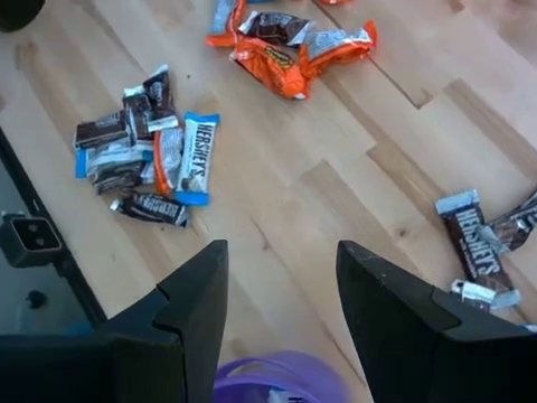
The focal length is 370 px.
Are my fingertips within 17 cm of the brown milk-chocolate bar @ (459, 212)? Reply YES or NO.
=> NO
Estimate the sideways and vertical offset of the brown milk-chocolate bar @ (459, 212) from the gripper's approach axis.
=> 15.0 cm to the right, 5.4 cm down
